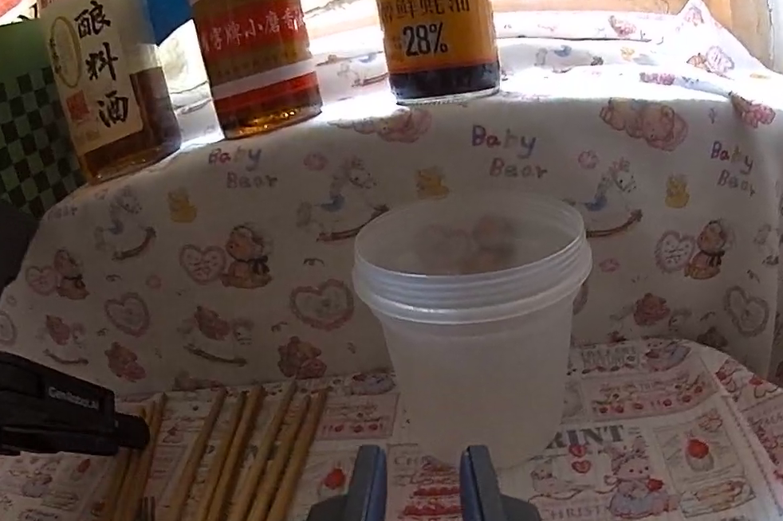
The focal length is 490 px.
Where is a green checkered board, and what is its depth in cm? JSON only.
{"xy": [25, 164], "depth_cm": 20.9}
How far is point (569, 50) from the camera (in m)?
0.279
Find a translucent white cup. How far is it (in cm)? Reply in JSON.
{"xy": [472, 283], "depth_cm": 15.6}
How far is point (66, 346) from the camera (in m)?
0.284
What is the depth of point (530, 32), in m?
0.289
